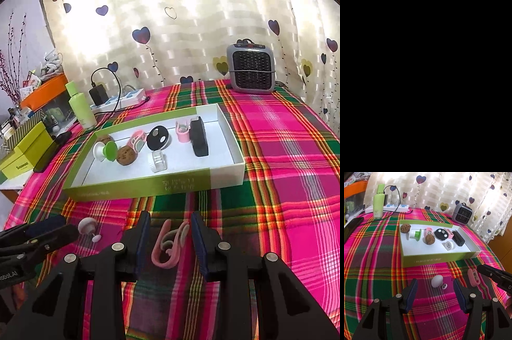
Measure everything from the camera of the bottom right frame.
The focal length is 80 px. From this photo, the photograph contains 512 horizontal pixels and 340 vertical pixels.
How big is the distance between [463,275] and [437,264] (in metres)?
0.07

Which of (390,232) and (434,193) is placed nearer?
(390,232)

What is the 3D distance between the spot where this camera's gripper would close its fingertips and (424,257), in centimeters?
4.7

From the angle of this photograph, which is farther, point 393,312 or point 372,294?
point 372,294

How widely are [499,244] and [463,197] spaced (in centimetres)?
77.8

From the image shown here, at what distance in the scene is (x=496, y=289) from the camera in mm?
171

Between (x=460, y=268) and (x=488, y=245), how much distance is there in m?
1.02

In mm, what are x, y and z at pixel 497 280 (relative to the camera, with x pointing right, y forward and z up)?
(119, 94, -41)

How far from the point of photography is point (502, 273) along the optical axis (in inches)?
4.87

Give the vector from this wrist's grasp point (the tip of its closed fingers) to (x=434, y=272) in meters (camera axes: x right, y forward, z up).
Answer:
(0.001, 0.039, 0.007)

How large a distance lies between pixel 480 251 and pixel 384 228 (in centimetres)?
32.2

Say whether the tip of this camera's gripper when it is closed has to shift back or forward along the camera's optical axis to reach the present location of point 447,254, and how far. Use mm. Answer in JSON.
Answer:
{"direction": "forward", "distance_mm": 38}

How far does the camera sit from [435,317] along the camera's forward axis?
0.10 metres

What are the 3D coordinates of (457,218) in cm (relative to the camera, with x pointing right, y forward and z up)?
(17.0, 41.8, 23.0)

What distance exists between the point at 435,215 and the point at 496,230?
2.705 ft

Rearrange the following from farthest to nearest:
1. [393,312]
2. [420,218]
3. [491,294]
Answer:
[420,218]
[491,294]
[393,312]

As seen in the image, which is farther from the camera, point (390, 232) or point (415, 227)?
point (415, 227)

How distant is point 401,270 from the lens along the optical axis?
150mm

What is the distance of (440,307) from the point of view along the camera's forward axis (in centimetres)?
11.8

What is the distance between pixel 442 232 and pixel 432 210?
0.39 metres

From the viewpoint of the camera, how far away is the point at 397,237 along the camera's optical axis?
0.687 ft

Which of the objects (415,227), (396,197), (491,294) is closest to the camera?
(491,294)

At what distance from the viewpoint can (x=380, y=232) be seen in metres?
0.21

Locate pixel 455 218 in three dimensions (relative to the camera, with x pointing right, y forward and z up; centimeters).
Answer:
(16.0, 42.1, 23.1)

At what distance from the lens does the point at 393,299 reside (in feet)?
0.22

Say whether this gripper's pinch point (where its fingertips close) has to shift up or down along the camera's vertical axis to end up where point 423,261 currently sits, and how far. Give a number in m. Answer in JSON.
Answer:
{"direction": "up", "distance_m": 0.031}

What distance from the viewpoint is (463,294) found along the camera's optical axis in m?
0.07
